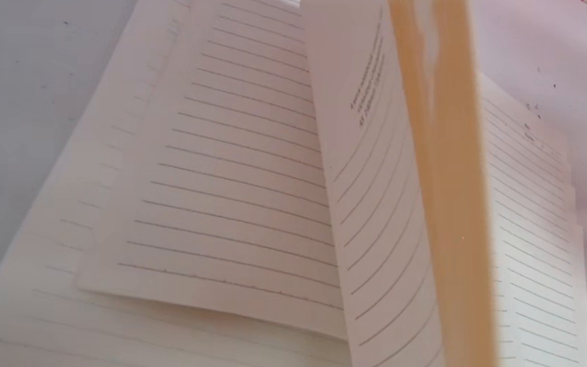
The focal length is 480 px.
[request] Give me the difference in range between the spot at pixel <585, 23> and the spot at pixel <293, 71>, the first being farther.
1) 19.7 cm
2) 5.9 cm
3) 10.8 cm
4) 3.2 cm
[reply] 1
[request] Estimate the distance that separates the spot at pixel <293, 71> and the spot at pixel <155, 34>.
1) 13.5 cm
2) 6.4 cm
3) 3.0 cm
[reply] 2
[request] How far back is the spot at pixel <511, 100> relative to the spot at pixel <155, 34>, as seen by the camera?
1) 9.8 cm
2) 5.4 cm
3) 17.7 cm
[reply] 1
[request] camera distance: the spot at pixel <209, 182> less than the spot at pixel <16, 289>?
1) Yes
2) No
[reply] 2
